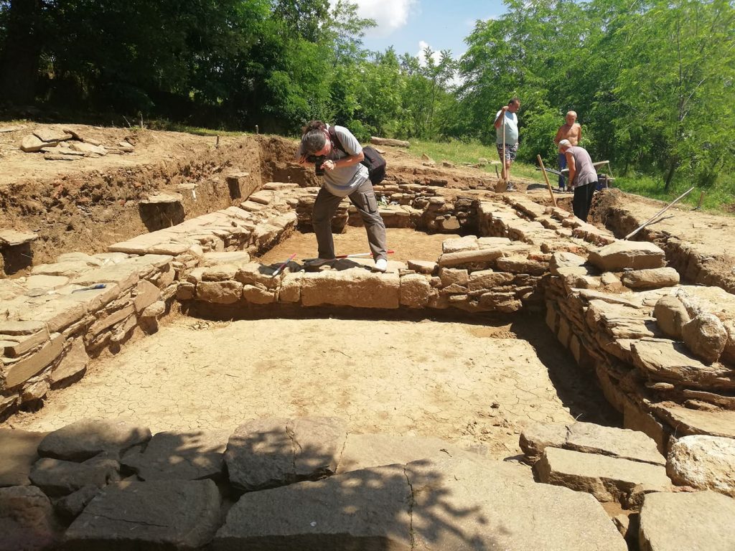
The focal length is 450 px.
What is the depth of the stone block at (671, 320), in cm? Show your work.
Edges: (679, 299), (662, 333)
True size ≈ 29.3 cm
Size in the image = sqrt((679 - 662)^2 + (333 - 299)^2) = 38 px
Distance = focal length * true size / size in the image = 450 * 29.3 / 38 = 347.0 cm
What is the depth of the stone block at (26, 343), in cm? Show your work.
Edges: (3, 346), (49, 335)
True size ≈ 34.0 cm
Size in the image = sqrt((49 - 3)^2 + (346 - 335)^2) = 47 px
Distance = focal length * true size / size in the image = 450 * 34.0 / 47 = 325.5 cm
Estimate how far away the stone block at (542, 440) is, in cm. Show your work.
Edges: (520, 450), (567, 424)
True size ≈ 31.7 cm
Size in the image = sqrt((567 - 520)^2 + (450 - 424)^2) = 54 px
Distance = focal length * true size / size in the image = 450 * 31.7 / 54 = 264.2 cm
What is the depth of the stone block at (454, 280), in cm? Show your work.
Edges: (438, 276), (468, 276)
True size ≈ 35.7 cm
Size in the image = 468 - 438 = 30 px
Distance = focal length * true size / size in the image = 450 * 35.7 / 30 = 535.5 cm
